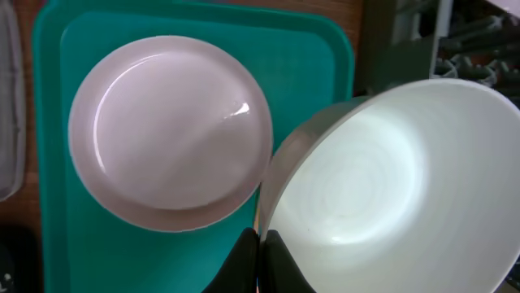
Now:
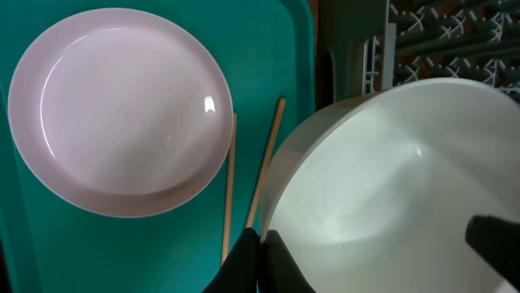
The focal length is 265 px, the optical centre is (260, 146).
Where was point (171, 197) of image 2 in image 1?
[204, 215]
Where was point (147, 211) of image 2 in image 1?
[180, 226]
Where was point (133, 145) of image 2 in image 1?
[174, 161]
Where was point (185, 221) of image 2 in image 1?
[212, 239]
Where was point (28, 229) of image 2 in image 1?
[66, 232]
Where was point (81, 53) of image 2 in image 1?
[138, 73]
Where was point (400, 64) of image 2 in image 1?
hidden
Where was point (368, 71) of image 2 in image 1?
hidden
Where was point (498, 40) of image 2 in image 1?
out of view
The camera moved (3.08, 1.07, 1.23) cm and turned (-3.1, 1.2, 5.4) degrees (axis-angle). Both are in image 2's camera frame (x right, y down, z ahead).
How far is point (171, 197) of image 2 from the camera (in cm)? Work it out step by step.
Match in image 1: (204, 215)
Lens distortion: small
Corrected for the turn = (204, 215) rotated by (3.1, -1.2, -5.4) degrees = (205, 205)
Shift in x = 205 - 171 = 34 px
Pixels from centre = 205 - 260 = -55 px
Depth = (focal length * move right - pixels from centre * move ahead) / shift = (265 * 3.08 - (-55) * 1.23) / 34 = (816.2 - (-67.65)) / 34 = 883.85 / 34 = 26.0 cm
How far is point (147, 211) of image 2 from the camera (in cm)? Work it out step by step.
Match in image 1: (180, 226)
Lens distortion: small
Corrected for the turn = (180, 226) rotated by (3.1, -1.2, -5.4) degrees = (182, 218)
Shift in x = 182 - 147 = 35 px
Pixels from centre = 182 - 260 = -78 px
Depth = (focal length * move right - pixels from centre * move ahead) / shift = (265 * 3.08 - (-78) * 1.23) / 35 = (816.2 - (-95.94)) / 35 = 912.14 / 35 = 26.1 cm
